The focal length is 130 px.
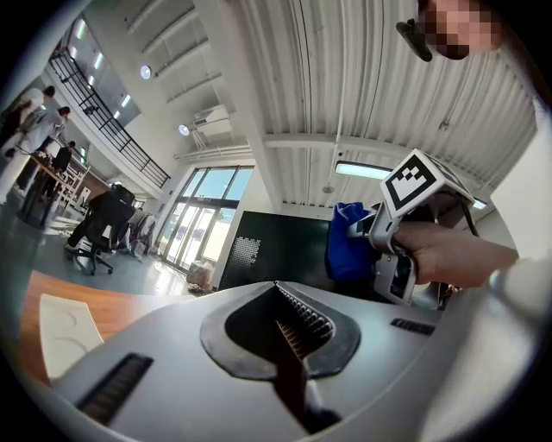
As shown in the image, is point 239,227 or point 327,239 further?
point 239,227

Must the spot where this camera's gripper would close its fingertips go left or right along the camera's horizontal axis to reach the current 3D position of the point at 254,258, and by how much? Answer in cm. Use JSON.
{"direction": "left", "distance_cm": 5.4}

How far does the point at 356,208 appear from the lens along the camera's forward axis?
0.231 metres

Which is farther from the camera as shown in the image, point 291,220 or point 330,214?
point 330,214

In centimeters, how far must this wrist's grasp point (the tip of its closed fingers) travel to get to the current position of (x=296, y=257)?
16.0

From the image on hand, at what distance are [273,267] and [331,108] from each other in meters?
1.921

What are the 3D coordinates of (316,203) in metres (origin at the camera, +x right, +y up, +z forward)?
(1.077, 0.401, 3.251)

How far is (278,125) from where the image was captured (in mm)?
1651

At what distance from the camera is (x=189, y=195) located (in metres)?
5.244

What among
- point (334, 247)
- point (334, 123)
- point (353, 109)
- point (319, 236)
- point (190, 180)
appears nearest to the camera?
point (334, 247)

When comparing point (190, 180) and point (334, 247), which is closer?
point (334, 247)

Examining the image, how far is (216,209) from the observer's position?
451.2 centimetres

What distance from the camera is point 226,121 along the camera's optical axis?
3.990 meters

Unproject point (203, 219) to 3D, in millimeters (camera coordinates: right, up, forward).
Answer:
(-2593, -30, 4428)

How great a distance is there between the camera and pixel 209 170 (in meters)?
5.729

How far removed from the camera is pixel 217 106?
11.332ft

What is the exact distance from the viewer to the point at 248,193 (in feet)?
13.181

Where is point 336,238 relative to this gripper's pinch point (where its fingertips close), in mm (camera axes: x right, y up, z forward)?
(113, 15, 129)

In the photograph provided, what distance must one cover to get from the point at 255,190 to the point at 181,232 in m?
3.303

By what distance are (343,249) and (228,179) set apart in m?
5.566

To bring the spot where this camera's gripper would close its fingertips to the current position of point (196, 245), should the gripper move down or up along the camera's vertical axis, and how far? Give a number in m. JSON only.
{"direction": "down", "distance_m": 0.860}

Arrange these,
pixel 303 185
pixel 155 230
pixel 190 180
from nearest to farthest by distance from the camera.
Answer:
pixel 303 185 < pixel 155 230 < pixel 190 180

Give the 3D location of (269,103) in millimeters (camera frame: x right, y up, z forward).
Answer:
(-71, 1505, 1368)

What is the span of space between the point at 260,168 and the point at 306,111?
1.159 m

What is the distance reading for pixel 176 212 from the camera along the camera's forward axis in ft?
16.074

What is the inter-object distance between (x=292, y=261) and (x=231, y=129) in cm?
581.2

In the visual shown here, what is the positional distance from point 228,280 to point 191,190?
646.5 cm
